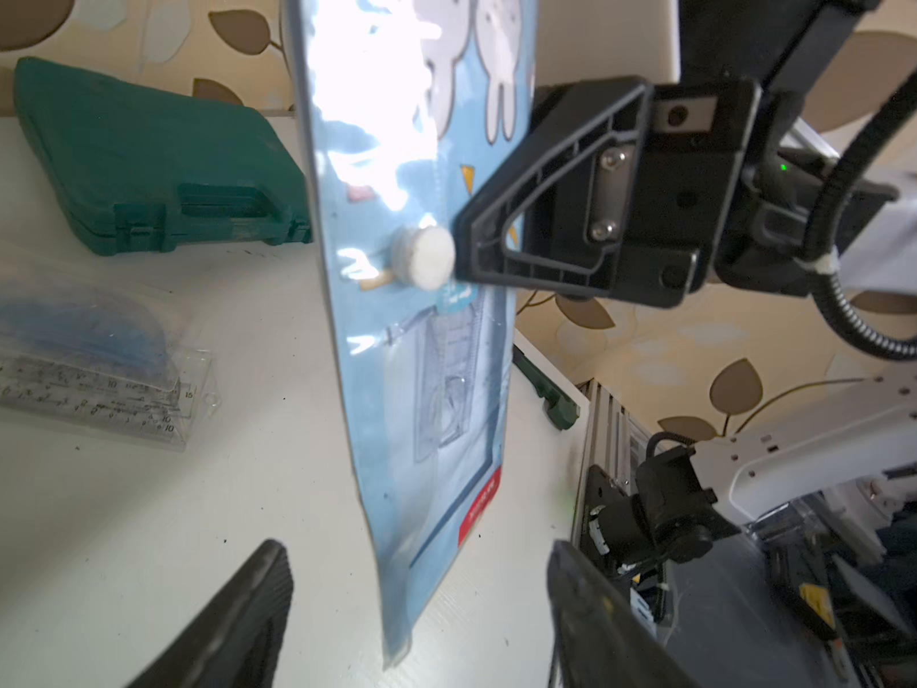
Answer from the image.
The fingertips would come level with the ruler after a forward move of 166 mm.
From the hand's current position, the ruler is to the left.
